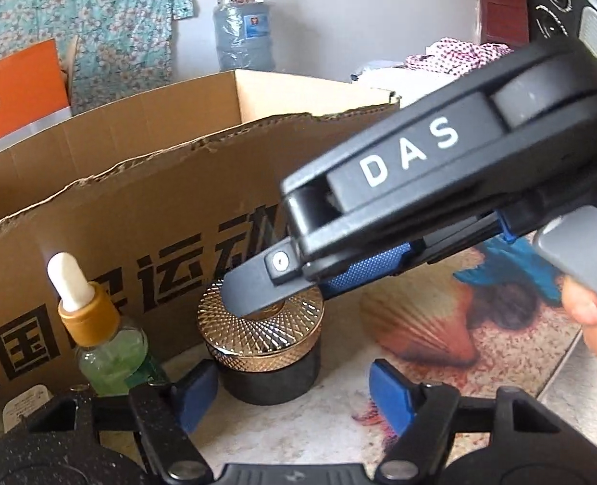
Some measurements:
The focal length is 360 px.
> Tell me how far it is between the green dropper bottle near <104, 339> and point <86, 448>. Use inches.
The distance of the green dropper bottle near <104, 339> from point <86, 448> is about 2.8 inches.
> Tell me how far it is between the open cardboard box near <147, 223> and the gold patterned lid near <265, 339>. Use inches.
The distance of the open cardboard box near <147, 223> from the gold patterned lid near <265, 339> is about 2.8 inches.
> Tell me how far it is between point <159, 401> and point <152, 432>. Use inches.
The distance of point <159, 401> from point <152, 432> is about 0.6 inches.
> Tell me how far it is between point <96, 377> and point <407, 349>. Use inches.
The distance of point <96, 377> from point <407, 349> is about 6.4 inches.
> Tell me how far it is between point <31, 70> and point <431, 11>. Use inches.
The distance of point <31, 70> from point <431, 11> is about 98.7 inches.
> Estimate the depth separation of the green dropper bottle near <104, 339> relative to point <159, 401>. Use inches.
The depth of the green dropper bottle near <104, 339> exceeds that of point <159, 401> by 1.5 inches.
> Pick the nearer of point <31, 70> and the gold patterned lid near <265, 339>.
Of point <31, 70> and the gold patterned lid near <265, 339>, the camera is closer to the gold patterned lid near <265, 339>.
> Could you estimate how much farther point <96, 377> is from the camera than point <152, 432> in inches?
Behind point <152, 432>, at a greater camera distance, sits point <96, 377>, by 2.2 inches.
